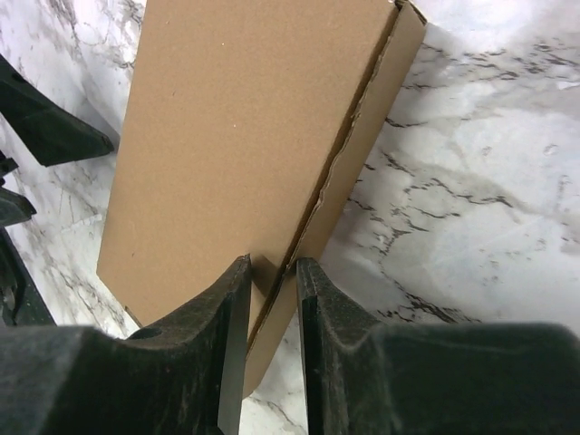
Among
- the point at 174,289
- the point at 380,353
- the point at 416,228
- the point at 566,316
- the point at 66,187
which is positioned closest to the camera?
the point at 380,353

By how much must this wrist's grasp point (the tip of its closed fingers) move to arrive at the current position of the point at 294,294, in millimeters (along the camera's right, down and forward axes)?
(8, 17, 18)

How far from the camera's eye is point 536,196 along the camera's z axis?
0.117 metres

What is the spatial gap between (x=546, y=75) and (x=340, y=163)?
0.071 meters

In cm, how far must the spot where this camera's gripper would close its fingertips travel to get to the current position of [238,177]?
3.9

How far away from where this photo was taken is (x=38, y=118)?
0.253m

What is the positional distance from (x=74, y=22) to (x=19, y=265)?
314 millimetres

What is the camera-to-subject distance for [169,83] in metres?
0.172

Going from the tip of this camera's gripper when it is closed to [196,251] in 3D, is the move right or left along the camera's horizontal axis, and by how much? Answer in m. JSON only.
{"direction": "left", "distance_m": 0.040}

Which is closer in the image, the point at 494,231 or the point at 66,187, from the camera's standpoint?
the point at 494,231

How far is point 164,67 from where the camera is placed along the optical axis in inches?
6.79

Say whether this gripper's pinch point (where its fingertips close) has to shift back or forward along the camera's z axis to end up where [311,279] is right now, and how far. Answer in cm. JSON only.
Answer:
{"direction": "back", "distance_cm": 3.6}

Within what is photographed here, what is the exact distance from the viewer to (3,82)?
241 millimetres

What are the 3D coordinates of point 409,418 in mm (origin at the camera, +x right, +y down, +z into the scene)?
(10, 17, 29)

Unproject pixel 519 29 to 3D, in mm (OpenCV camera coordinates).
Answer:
(74, -62, 115)

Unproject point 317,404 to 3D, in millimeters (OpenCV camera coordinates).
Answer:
(5, 33, 63)

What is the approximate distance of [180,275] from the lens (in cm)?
18.5

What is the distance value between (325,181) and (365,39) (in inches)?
1.93

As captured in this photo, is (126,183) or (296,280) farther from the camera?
(126,183)

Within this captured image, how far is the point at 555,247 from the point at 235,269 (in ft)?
0.349

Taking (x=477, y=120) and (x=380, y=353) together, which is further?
(x=477, y=120)

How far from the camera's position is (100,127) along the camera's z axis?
0.935 feet

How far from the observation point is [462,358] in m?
0.032

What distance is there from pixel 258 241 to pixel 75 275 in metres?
0.279

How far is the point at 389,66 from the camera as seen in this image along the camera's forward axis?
0.399 ft

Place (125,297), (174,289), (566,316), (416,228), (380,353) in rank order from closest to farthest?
1. (380,353)
2. (566,316)
3. (416,228)
4. (174,289)
5. (125,297)

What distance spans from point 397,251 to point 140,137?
14.5cm
